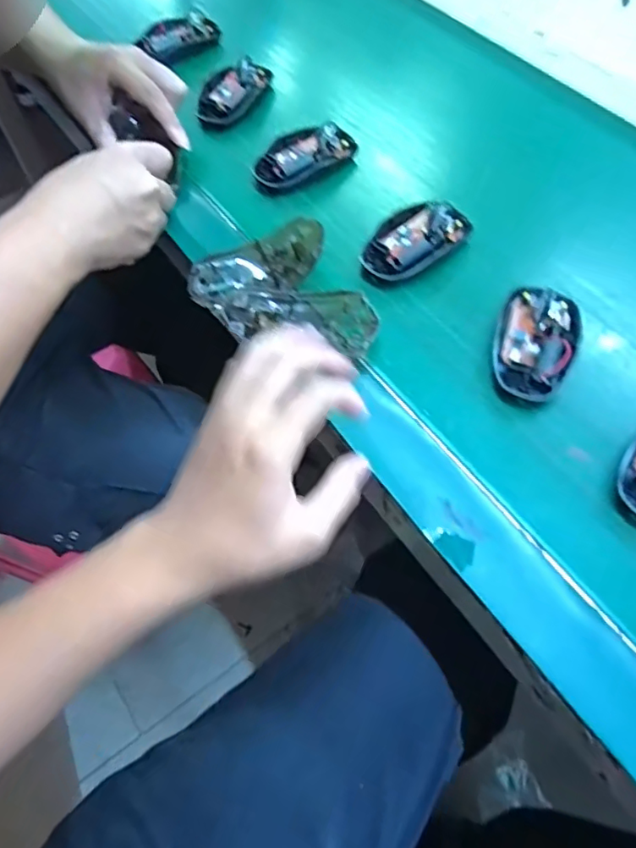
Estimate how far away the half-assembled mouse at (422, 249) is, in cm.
46.5
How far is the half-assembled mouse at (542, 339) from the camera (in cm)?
40.9
